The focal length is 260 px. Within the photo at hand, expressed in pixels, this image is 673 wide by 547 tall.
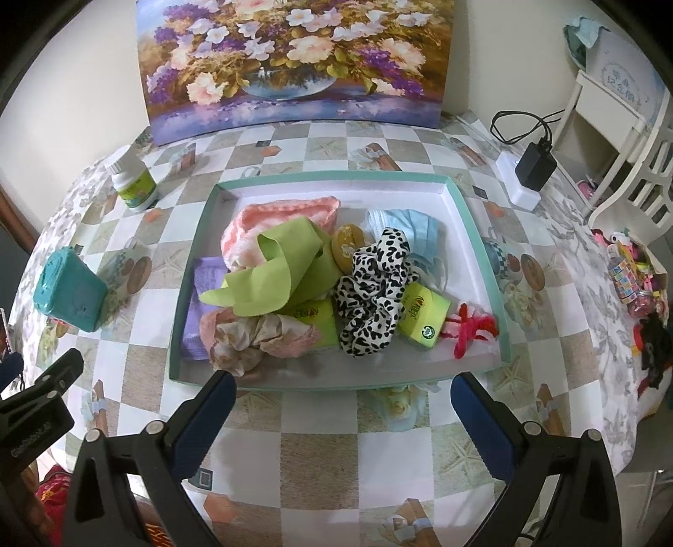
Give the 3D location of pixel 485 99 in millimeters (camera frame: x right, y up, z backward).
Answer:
(322, 438, -380)

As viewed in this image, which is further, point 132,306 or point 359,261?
point 132,306

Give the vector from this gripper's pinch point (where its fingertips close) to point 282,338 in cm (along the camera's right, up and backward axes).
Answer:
(-3.6, 1.1, -2.3)

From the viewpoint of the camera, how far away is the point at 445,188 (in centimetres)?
28.7

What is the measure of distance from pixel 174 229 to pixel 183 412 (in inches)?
11.39

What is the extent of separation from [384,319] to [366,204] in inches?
6.43

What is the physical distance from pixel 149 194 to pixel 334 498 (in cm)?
43.6

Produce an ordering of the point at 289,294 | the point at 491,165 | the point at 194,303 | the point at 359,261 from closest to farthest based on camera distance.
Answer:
the point at 289,294, the point at 359,261, the point at 194,303, the point at 491,165

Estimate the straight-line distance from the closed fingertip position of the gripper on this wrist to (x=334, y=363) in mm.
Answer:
82

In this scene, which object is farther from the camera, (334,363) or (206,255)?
(206,255)

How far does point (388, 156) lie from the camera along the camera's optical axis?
0.331 m

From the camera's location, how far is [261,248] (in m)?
0.192

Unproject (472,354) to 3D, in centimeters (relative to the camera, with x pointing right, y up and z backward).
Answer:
(12.0, -5.3, -21.0)

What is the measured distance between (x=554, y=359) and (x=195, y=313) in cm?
37.3

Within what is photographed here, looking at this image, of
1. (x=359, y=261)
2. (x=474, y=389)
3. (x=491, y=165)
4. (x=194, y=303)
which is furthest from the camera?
(x=491, y=165)

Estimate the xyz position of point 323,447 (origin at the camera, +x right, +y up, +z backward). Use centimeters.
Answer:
(-1.3, -11.8, -17.8)

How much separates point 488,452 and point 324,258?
17.0 cm

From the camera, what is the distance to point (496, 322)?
8.00 inches

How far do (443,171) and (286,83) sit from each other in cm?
30.9

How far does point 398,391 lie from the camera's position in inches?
7.92

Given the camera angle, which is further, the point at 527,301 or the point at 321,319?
the point at 527,301

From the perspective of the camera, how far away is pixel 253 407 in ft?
0.628

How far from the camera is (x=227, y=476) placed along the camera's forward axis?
159 mm

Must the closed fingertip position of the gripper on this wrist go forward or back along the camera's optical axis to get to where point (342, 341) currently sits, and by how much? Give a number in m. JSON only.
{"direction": "forward", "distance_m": 0.065}

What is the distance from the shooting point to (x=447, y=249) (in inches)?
10.23

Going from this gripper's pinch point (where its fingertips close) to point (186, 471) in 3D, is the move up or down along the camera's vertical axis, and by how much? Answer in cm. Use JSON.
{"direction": "down", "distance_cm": 1.8}

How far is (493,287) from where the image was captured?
0.216 metres
